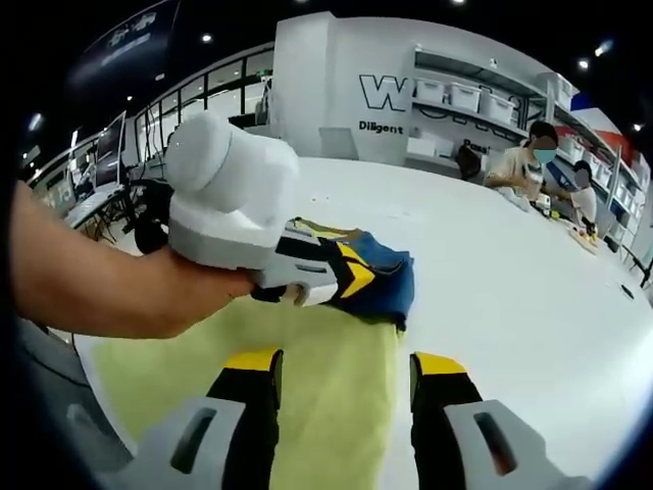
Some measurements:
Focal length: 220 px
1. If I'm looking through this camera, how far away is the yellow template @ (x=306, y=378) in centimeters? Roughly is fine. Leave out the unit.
17
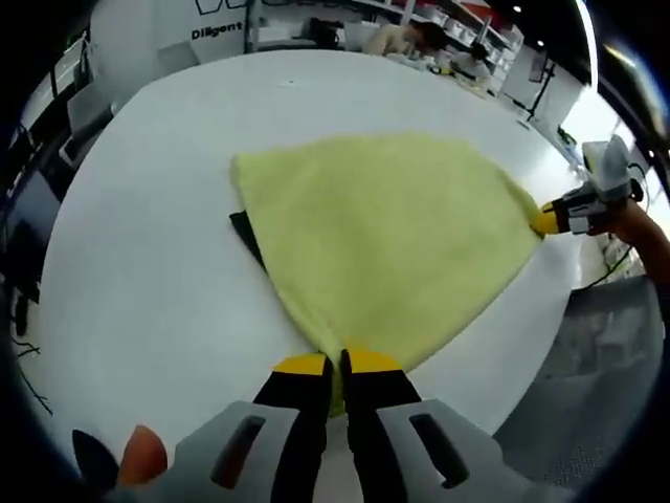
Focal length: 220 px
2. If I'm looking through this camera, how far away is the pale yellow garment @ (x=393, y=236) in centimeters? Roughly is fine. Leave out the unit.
17
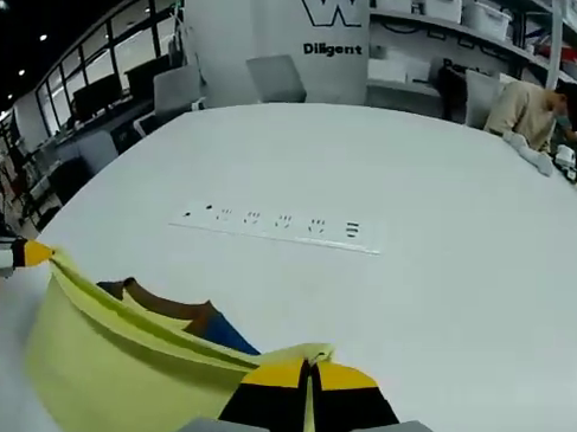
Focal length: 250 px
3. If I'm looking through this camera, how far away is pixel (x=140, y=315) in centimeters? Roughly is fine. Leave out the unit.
18
